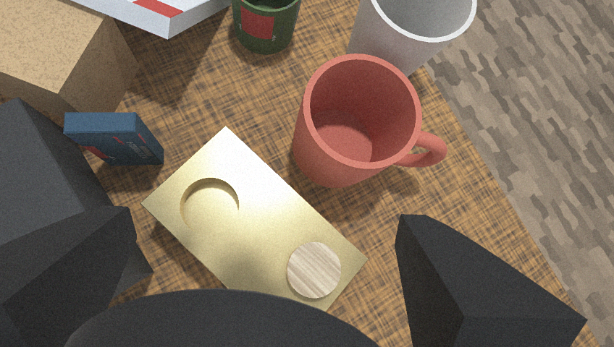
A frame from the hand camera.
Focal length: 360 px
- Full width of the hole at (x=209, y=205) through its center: 3 cm
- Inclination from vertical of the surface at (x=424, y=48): 6°
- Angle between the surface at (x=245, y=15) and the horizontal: 89°
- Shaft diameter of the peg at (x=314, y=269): 3 cm
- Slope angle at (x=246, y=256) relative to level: 0°
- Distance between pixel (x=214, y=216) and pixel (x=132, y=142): 6 cm
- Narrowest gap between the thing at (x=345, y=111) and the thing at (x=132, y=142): 9 cm
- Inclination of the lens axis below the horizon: 74°
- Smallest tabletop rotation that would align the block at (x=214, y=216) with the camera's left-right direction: 42°
